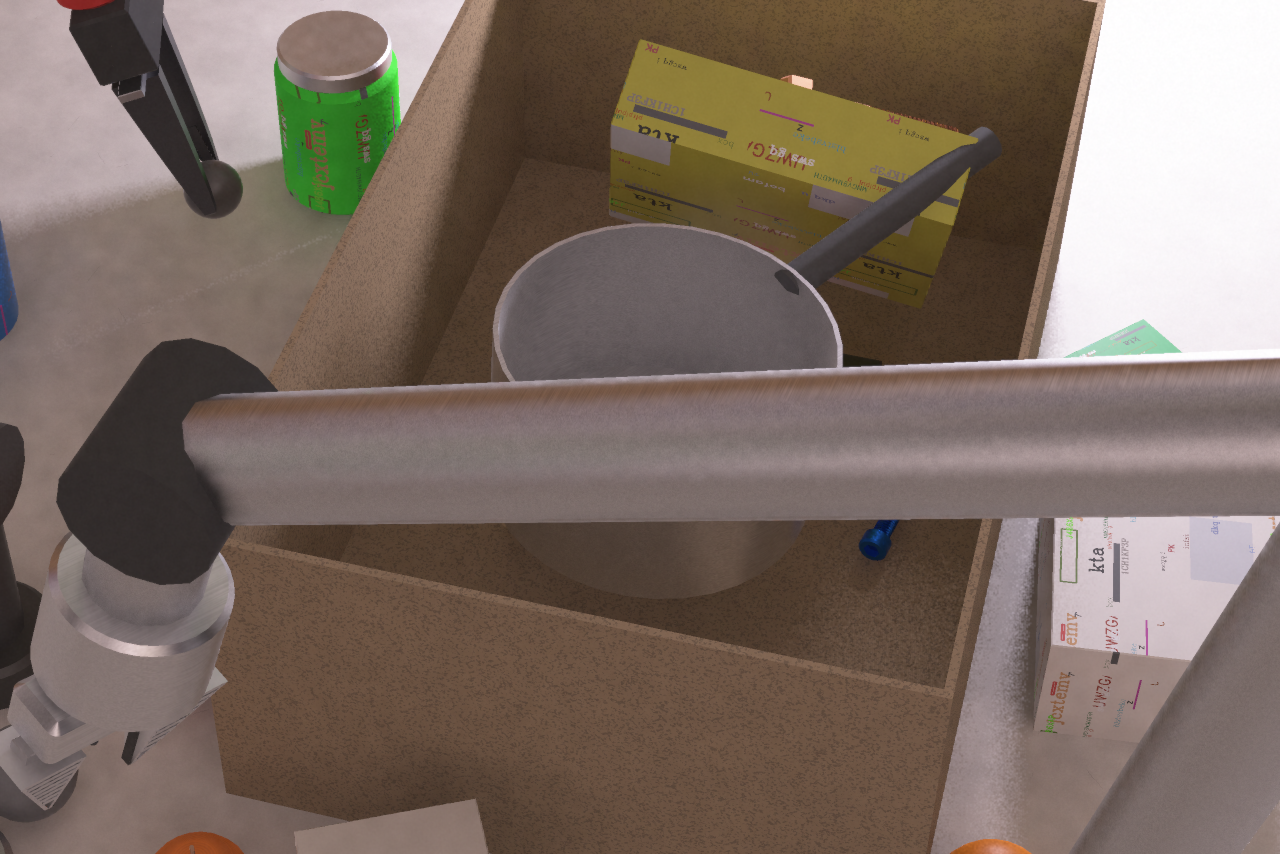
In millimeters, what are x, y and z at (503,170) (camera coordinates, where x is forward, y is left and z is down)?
(1814, 97, -183)

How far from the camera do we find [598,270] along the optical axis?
1.529m

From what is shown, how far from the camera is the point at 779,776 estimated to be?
132.5 centimetres

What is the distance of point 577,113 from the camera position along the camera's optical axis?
72.05 inches

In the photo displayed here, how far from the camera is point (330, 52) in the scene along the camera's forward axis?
5.763 feet

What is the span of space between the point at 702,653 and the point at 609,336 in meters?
0.347

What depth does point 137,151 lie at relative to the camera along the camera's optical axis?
187.3 cm

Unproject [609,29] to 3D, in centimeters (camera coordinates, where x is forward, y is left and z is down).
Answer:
(177.0, 2.1, -27.6)

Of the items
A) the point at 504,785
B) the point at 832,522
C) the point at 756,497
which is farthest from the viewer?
the point at 832,522

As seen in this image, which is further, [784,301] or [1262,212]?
[1262,212]

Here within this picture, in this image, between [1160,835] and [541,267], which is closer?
[1160,835]

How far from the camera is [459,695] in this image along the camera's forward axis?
1.347 meters

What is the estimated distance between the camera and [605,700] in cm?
131.8

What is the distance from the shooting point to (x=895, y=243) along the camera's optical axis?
159.8 cm

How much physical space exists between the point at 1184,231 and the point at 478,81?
1.724 feet

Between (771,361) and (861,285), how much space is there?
162mm

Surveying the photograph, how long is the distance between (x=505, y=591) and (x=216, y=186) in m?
0.352
